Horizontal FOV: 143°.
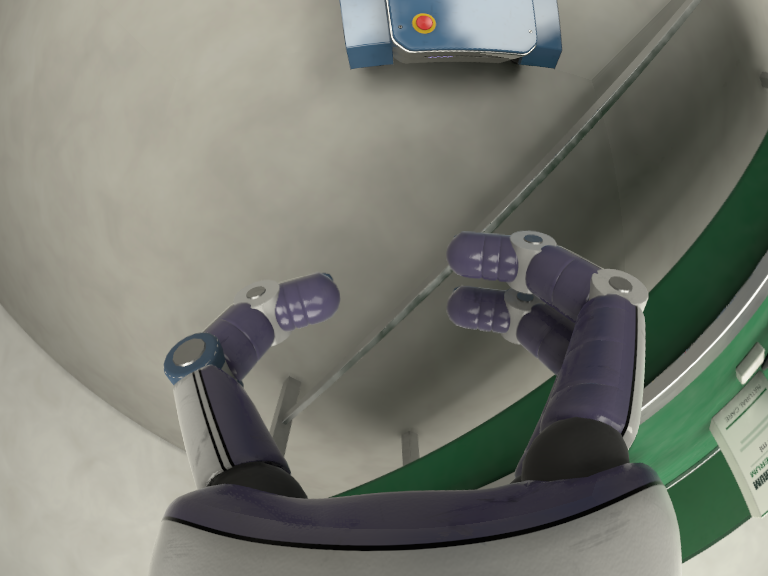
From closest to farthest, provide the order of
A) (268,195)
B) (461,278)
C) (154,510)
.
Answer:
(268,195) < (461,278) < (154,510)

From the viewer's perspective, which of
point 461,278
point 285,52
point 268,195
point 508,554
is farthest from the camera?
point 461,278

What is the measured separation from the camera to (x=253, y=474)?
1.85 inches

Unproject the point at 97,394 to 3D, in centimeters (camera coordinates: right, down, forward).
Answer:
(-244.1, 90.7, 169.3)

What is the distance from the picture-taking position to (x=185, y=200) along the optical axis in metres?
0.91

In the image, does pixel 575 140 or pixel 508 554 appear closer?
pixel 508 554

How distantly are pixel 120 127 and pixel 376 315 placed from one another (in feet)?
4.12

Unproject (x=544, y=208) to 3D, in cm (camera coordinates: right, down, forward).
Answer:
(54.9, -27.2, 92.9)

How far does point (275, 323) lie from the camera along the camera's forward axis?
104 millimetres

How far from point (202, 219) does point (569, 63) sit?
1.34 m

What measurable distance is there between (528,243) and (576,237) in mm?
1131

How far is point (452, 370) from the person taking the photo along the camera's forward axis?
4.418 ft

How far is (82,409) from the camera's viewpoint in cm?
152.3

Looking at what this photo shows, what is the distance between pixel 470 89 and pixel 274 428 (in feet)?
4.61

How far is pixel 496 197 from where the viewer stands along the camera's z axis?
917 mm

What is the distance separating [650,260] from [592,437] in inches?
60.80

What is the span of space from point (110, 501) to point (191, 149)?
2550 millimetres

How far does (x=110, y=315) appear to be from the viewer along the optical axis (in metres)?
1.21

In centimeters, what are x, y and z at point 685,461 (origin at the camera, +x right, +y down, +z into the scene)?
(74.8, 43.1, 40.6)

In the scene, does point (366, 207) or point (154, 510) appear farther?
point (154, 510)

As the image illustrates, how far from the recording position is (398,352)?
50.41 inches

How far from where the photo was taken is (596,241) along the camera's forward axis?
98.8cm

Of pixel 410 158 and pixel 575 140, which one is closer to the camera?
pixel 575 140
